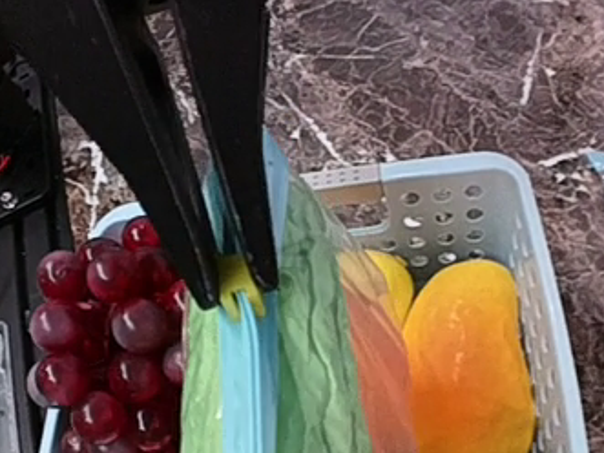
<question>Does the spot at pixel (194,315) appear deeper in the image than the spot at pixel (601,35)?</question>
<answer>no</answer>
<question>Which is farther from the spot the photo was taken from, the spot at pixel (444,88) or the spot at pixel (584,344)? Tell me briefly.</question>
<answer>The spot at pixel (444,88) is further away.</answer>
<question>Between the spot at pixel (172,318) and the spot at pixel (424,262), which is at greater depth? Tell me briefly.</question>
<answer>I think the spot at pixel (424,262).</answer>
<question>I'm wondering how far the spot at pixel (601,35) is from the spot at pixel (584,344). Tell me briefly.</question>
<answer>25.9 centimetres</answer>
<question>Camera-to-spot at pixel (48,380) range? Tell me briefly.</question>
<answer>Close to 20.8 centimetres.</answer>
